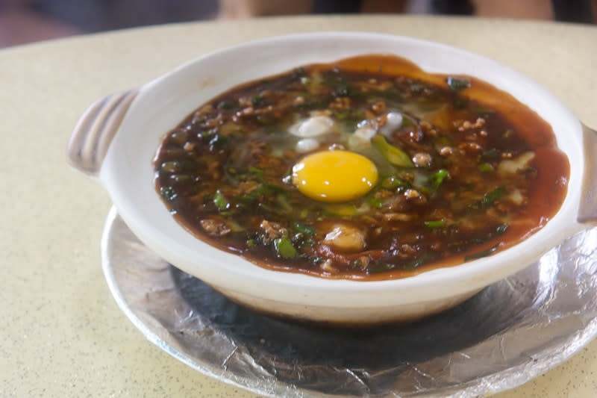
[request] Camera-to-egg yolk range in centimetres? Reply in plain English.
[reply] It's about 38.0 cm away.
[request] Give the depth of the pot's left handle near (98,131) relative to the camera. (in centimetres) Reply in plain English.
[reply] It's roughly 36.6 cm from the lens.
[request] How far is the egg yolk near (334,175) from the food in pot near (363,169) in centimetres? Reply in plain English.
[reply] Around 1.5 cm, point to point.
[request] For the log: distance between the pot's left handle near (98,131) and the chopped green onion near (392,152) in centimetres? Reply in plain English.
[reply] I get 13.2 cm.
